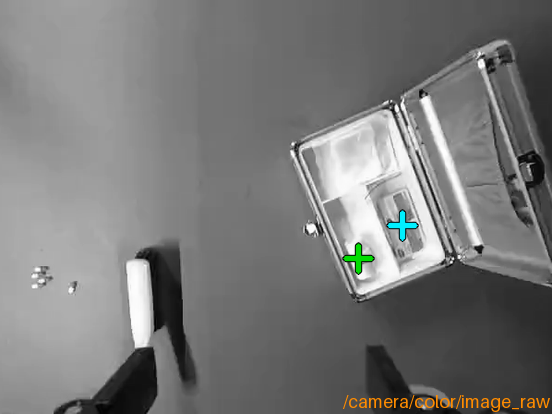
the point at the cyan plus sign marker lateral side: Right
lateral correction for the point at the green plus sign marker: 11.7 cm right
